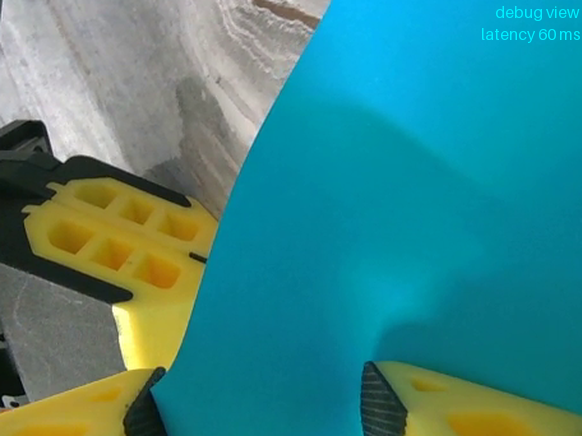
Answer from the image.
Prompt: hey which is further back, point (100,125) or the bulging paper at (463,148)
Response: Point (100,125)

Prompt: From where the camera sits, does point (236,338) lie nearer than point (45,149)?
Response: Yes

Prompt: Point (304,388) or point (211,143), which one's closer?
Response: Point (304,388)

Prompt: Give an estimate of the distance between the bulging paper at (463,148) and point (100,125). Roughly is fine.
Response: 18 cm

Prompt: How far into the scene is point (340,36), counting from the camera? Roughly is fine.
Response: 7 cm

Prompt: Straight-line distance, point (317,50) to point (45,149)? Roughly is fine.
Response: 13 cm

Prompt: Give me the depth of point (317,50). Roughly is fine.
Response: 8 cm

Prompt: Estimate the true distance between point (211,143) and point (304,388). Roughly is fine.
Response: 7 cm

